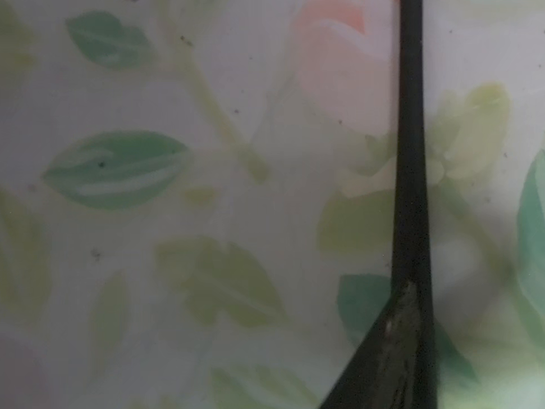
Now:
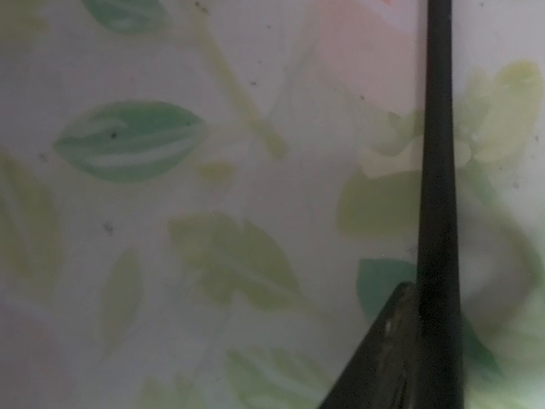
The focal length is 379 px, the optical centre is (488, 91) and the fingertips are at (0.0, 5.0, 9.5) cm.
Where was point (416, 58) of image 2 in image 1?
[390, 83]
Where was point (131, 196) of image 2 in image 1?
[118, 222]
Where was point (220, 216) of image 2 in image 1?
[205, 239]
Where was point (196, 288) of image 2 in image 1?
[182, 309]
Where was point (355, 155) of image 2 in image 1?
[334, 176]
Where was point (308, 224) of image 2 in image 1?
[290, 243]
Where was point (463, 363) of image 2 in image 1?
[438, 371]
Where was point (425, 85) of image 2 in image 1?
[398, 108]
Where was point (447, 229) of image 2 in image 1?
[421, 243]
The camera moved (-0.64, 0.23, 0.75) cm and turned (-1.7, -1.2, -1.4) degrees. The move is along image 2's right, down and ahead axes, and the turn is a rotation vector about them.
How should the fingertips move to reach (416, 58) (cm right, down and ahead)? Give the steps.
In image 1: (390, 83)
Lens distortion: small
Without the rotation = (390, 83) rotated by (1.7, 1.2, 1.4) degrees = (399, 70)
Disparity in x = 399 - 416 = -17 px
Pixels from centre = 399 - 488 = -89 px
Depth = (focal length * move right - pixels from centre * move ahead) / disparity = (379 * (-0.64) - (-89) * 0.75) / (-17) = (-242.56 - (-66.75)) / (-17) = -175.81 / (-17) = 10.3 cm
Right of the camera = (x - centre x) * depth / focal length = (416 - 488) * 10.3 / 379 = -2.0 cm
Down from the camera = (y - centre y) * depth / focal length = (58 - 91) * 10.3 / 379 = -0.9 cm
Offset = (right, down, depth) - fingertips = (-2.0, -0.9, 10.3) - (0.0, 5.0, 9.5) = (-2.0, -5.9, 0.8) cm
Is that point where the fingertips would close? no
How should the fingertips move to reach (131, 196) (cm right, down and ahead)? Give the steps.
In image 1: (118, 222)
Lens distortion: small
Without the rotation = (118, 222) rotated by (1.7, 1.2, 1.4) degrees = (134, 198)
Disparity in x = 134 - 131 = 3 px, too small to triangulate
Depth by eye ~ 9.8 cm
Right of the camera = (x - centre x) * depth / focal length = (131 - 488) * 9.8 / 379 = -9.2 cm
Down from the camera = (y - centre y) * depth / focal length = (196 - 91) * 9.8 / 379 = 2.7 cm
Offset = (right, down, depth) - fingertips = (-9.2, 2.7, 9.8) - (0.0, 5.0, 9.5) = (-9.2, -2.3, 0.3) cm
Is that point where the fingertips would close? no
